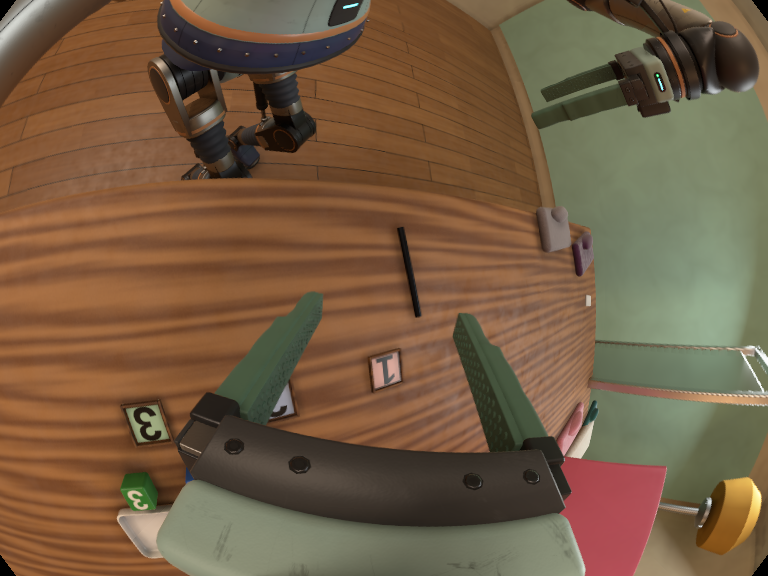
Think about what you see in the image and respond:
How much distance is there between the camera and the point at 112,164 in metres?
0.70

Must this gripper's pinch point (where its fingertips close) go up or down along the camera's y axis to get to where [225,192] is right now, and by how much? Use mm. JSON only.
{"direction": "up", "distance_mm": 137}

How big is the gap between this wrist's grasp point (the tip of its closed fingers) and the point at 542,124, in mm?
236

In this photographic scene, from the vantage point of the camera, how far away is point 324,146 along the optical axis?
4.171ft

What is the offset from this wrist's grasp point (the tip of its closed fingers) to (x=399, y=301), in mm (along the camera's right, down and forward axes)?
(22, 5, 284)

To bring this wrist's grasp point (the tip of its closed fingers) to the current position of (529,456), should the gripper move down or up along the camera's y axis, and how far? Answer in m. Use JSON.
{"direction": "down", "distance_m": 0.025}

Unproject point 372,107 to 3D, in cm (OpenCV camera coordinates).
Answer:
(-6.8, -106.9, 143.2)

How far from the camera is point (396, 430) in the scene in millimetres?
445

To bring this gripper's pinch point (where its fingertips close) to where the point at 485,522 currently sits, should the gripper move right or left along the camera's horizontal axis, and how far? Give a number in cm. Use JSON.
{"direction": "right", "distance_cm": 1.6}

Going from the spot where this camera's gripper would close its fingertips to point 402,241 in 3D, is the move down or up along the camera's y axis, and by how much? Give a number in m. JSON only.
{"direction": "up", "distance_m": 0.091}

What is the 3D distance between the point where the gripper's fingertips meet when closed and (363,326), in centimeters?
25.2

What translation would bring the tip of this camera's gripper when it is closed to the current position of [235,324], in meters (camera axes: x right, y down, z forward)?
(-0.186, 0.028, 0.145)

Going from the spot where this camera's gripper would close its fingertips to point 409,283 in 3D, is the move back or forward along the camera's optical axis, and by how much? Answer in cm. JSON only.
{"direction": "forward", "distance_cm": 28.8}

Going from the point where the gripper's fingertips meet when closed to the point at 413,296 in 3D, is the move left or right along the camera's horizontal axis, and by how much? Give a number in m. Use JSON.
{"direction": "right", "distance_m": 0.045}

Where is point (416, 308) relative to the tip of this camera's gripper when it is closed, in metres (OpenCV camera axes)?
(0.050, 0.017, 0.291)

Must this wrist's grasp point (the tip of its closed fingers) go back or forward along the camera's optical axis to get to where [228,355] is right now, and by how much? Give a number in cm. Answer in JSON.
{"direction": "forward", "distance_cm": 13.8}

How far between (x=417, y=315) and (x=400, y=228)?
5.68 inches

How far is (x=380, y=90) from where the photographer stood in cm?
146.6
